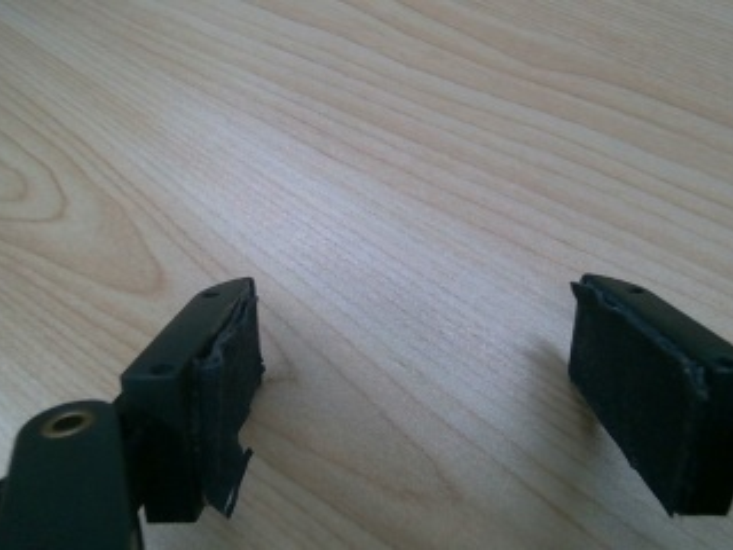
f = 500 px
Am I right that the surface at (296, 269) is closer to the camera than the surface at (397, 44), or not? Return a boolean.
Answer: True
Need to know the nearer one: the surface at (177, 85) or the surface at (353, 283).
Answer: surface at (353, 283)
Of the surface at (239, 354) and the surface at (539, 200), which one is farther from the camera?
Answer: surface at (539, 200)
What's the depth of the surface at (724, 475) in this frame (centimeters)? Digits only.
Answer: 6.2
